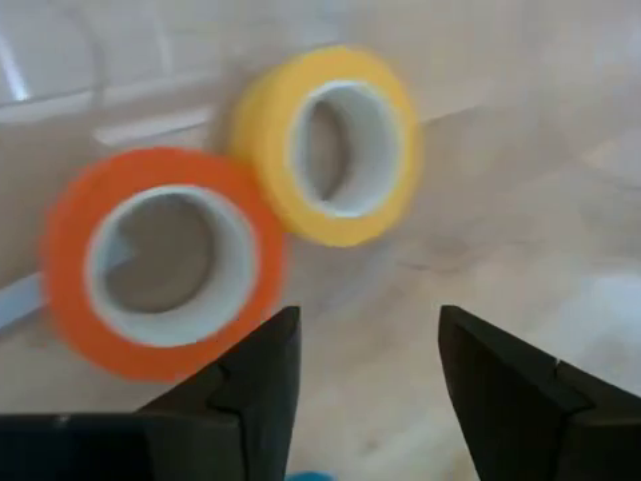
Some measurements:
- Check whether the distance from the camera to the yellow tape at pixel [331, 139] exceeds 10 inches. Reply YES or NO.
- NO.
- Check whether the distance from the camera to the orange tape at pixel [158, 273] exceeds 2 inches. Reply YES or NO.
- YES.
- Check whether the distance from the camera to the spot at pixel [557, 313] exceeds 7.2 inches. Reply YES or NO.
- YES.
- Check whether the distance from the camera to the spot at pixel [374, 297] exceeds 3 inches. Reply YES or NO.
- YES.
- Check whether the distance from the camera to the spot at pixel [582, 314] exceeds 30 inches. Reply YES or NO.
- NO.
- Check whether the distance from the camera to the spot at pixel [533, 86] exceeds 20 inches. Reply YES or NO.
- NO.
